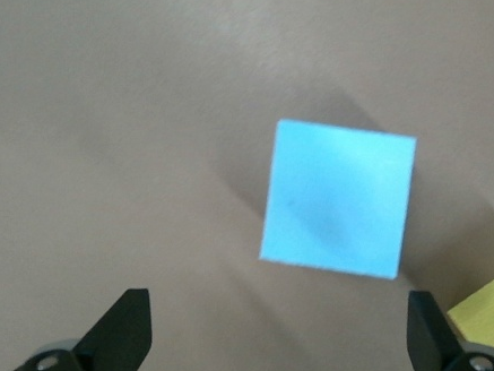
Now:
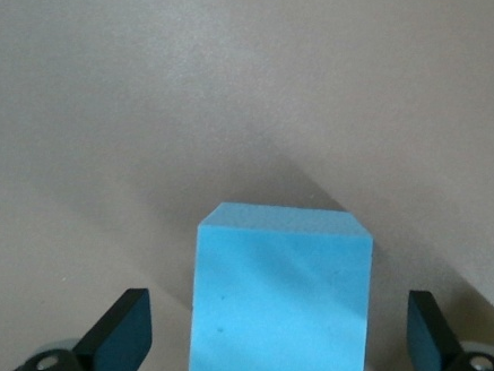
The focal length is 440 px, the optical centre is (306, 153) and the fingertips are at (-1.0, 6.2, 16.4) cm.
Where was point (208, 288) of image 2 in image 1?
[285, 176]
